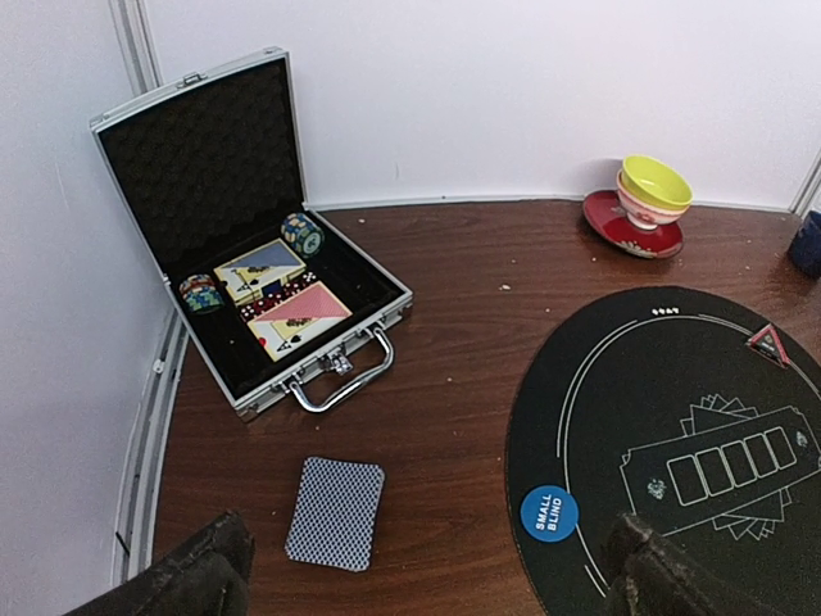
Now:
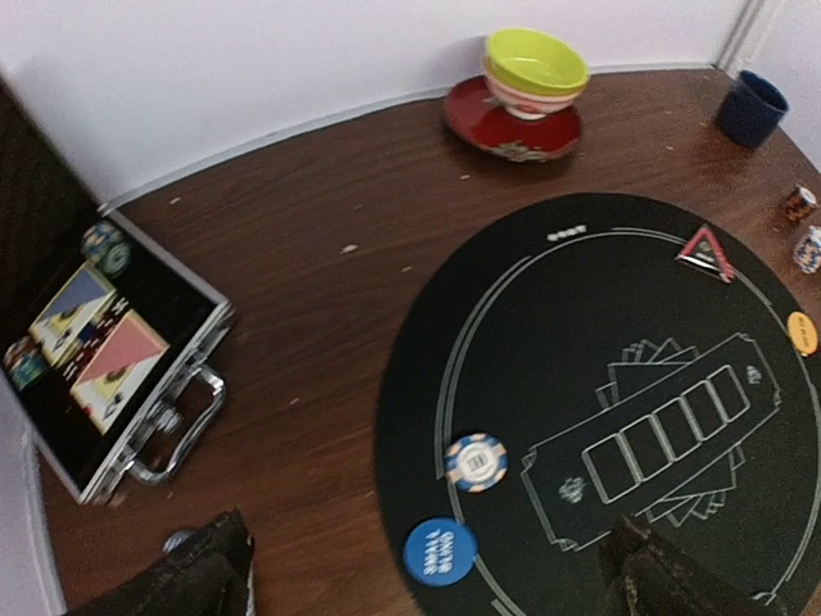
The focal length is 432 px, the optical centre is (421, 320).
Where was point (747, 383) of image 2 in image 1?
[795, 444]
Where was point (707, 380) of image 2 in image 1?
[764, 434]
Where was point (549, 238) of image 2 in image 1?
[653, 311]
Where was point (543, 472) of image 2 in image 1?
[635, 470]
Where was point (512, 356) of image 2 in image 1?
[620, 383]
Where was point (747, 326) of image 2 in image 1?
[797, 402]
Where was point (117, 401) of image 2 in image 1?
[295, 340]
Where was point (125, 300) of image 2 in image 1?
[312, 275]
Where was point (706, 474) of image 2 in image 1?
[760, 503]
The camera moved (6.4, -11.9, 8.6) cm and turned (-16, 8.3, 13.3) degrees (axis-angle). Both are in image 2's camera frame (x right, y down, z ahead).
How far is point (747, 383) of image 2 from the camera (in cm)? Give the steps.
Match in image 1: (795, 444)
Lens distortion: too large to triangulate
Depth: about 32.1 cm
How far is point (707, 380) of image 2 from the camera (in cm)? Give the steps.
Match in image 1: (764, 434)
Lens distortion: too large to triangulate
Depth: about 32.3 cm
